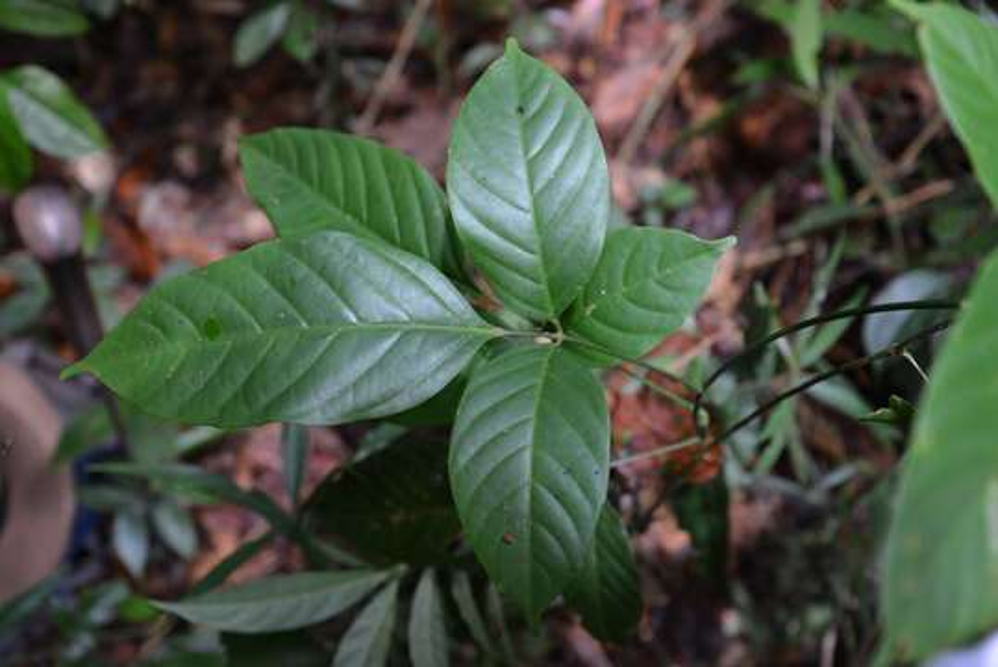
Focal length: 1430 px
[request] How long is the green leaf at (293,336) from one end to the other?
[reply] Approximately 5.8 inches.
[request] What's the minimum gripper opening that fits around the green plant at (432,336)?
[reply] Approximately 8.6 inches.
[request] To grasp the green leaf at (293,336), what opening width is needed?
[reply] It measures about 2.4 inches.
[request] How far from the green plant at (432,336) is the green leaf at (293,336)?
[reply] ~1.9 inches
